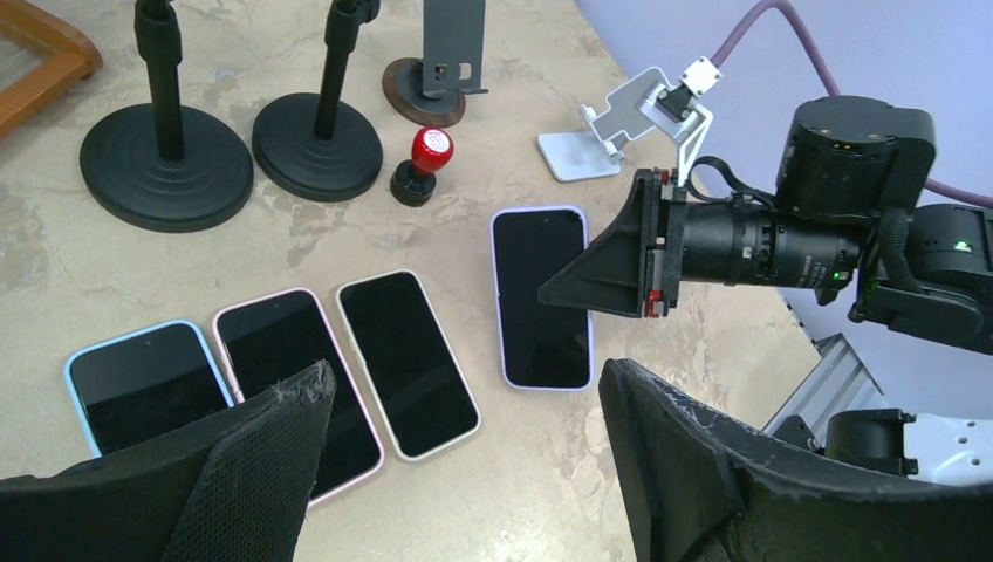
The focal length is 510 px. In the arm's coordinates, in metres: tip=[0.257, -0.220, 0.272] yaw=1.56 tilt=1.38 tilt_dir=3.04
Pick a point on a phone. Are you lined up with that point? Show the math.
Phone: at (425, 401)
Spot straight below the gripper: (334, 487)
Error right in the image ≈ 0.058 m
Error up in the image ≈ 0.068 m
Image right, in the arm's axes = (cos(yaw), sin(yaw)) = (cos(1.56), sin(1.56)) = (0.011, 1.000)
Image up, in the arm's axes = (-sin(yaw), cos(yaw)) = (-1.000, 0.011)
Move = error right * image right + error up * image up = 0.058 * (0.011, 1.000) + 0.068 * (-1.000, 0.011) = (-0.067, 0.059) m
New position = tip + move = (0.257, -0.220) + (-0.067, 0.059) = (0.190, -0.161) m
Distance to move = sqrt((-0.067)^2 + 0.059^2) = 0.089 m
Lined up (within 0.02 m)? 0.089 >= 0.02, so no
